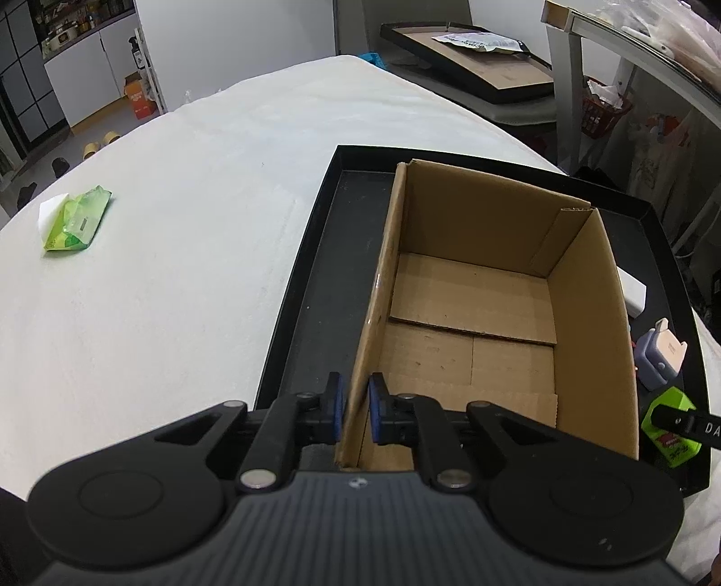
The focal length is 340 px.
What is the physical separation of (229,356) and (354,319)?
3.91 inches

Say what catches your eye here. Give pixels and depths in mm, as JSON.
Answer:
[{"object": "black tray", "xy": [316, 253], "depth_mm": 286}, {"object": "white cloth-covered table", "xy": [180, 226], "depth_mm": 318}, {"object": "green wipes packet", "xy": [77, 221], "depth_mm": 301}, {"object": "empty cardboard box", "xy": [473, 289], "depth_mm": 253}]

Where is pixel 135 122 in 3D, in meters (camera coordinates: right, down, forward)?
(-1.295, -1.038, 1.438)

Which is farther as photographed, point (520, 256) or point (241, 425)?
point (520, 256)

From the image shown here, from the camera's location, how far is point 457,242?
25.1cm

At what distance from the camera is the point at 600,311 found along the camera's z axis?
0.168 metres

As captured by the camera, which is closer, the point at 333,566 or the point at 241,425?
the point at 333,566

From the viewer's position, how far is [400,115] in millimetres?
424

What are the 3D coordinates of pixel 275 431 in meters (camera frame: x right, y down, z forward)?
(-0.021, 0.033, 0.078)

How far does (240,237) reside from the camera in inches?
11.90

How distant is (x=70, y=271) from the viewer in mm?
297

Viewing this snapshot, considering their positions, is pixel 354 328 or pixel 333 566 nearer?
pixel 333 566

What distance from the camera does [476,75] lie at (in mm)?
477

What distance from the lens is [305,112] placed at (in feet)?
1.443

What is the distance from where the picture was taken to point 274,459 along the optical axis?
6.6cm

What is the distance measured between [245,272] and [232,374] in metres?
0.093

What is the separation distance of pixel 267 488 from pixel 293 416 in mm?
33

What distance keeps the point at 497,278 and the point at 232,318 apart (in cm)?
21.7
